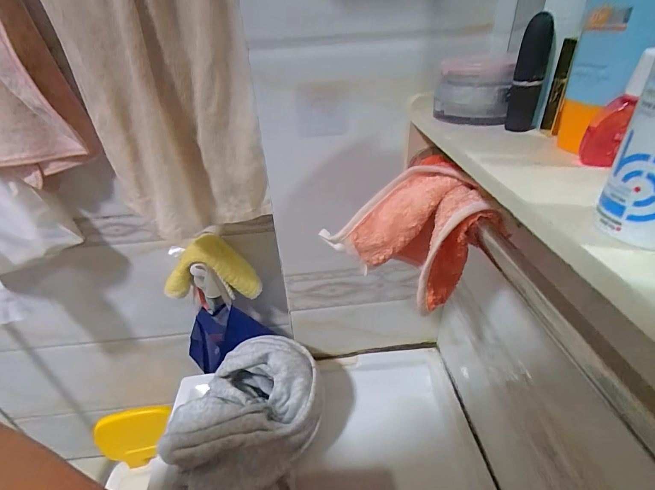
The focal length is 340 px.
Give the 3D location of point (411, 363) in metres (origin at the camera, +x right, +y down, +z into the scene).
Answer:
(0.157, 0.221, 0.629)

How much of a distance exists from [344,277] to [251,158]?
233mm

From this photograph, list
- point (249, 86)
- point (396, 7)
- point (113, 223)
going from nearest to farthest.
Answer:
point (396, 7)
point (249, 86)
point (113, 223)

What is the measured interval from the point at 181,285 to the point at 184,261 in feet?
0.197

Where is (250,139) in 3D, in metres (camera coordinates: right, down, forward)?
(-0.113, -0.155, 0.500)

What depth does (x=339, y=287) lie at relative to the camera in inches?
21.85

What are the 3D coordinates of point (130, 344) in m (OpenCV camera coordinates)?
(-0.557, 0.281, 0.960)

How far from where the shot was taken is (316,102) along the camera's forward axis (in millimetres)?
386

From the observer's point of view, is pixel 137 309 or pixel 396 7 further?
pixel 137 309

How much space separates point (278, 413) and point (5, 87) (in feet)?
2.078

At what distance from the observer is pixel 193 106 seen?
47.0cm

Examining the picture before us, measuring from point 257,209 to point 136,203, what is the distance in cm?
19.0

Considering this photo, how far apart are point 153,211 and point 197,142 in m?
0.139

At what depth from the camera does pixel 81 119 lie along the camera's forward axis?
0.612 meters

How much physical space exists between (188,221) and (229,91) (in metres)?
0.217

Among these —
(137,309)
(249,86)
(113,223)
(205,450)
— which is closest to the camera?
(249,86)

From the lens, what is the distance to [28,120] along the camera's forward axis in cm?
54.0

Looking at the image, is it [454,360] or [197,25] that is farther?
[454,360]

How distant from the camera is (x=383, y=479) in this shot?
1.696 ft

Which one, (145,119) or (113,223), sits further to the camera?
(113,223)

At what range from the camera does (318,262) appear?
1.734 ft

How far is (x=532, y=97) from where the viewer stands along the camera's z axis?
25.6 centimetres

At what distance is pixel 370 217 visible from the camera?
343 millimetres
